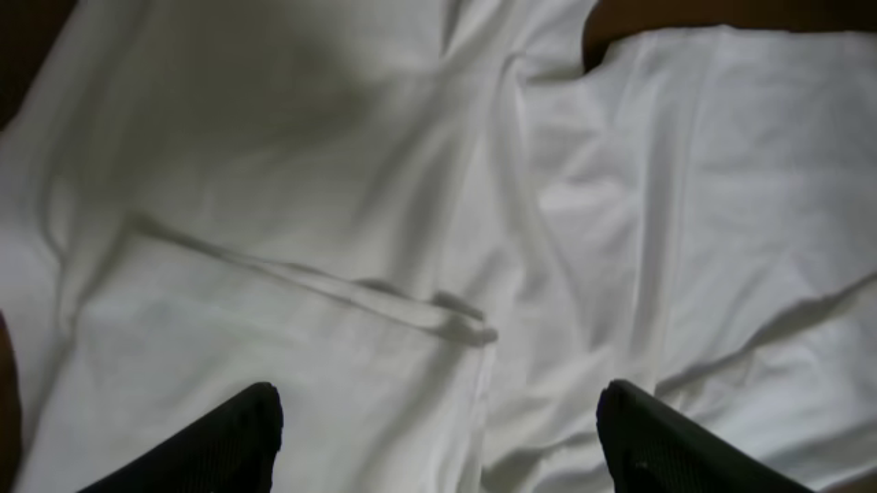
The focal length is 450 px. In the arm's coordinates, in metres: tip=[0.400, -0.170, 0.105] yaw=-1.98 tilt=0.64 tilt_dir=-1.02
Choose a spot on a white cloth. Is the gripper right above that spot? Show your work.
White cloth: pixel (378, 143)
Spot straight below the gripper: (341, 334)
Gap right in the image ≈ 0.015 m
Gap up in the image ≈ 0.087 m
Image right, in the arm's axes = (cos(yaw), sin(yaw)) = (cos(-1.98), sin(-1.98)) = (-0.398, -0.917)
Image up, in the arm's axes = (-sin(yaw), cos(yaw)) = (0.917, -0.398)
Move = gap right × image right + gap up × image up = 0.015 × (-0.398, -0.917) + 0.087 × (0.917, -0.398) = (0.074, -0.048) m
Target = tip + move = (0.400, -0.170) + (0.074, -0.048) = (0.474, -0.218) m
Distance to move = √(0.074² + (-0.048)²) = 0.088 m
Lined up (within 0.02 m)? 0.088 ≥ 0.02, so no
